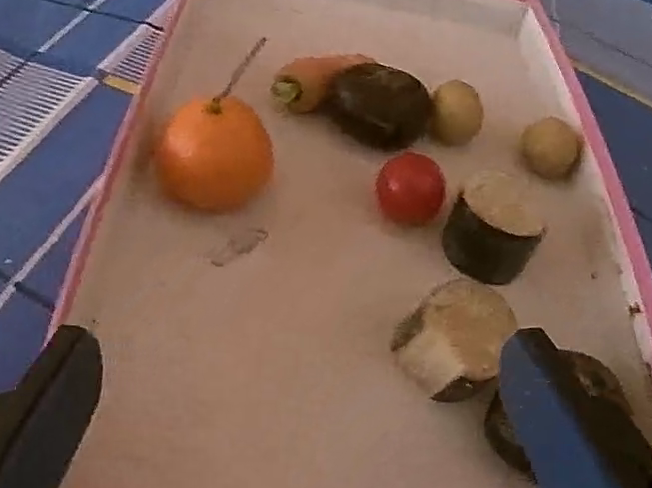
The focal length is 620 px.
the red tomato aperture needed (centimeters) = 2.4
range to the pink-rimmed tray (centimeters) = 15.8
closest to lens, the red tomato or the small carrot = red tomato
